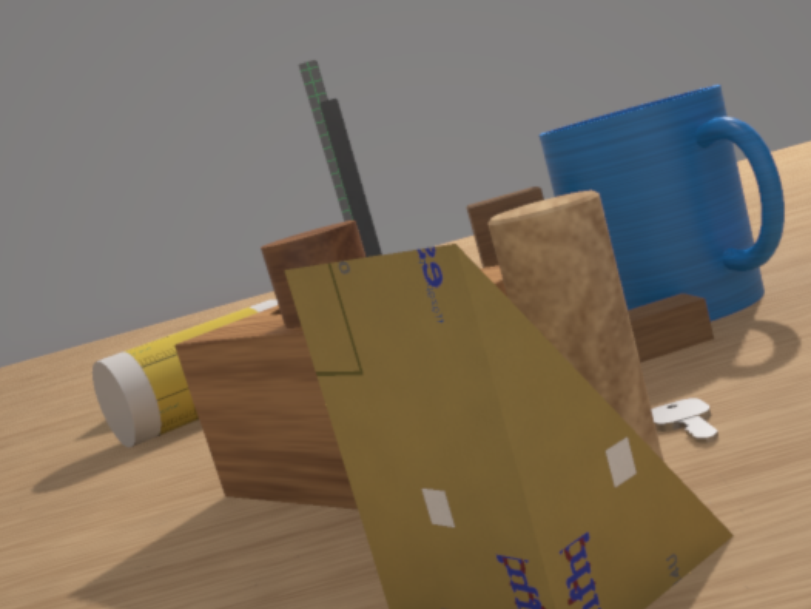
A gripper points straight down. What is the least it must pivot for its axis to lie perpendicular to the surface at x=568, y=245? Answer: approx. 90 deg
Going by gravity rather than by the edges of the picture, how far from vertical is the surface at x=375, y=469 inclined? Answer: approx. 0 deg
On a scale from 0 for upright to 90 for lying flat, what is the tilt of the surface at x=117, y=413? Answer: approx. 0 deg
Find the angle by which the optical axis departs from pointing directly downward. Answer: approx. 82 deg
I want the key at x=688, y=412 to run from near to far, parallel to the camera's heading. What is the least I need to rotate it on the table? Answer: approx. 0 deg
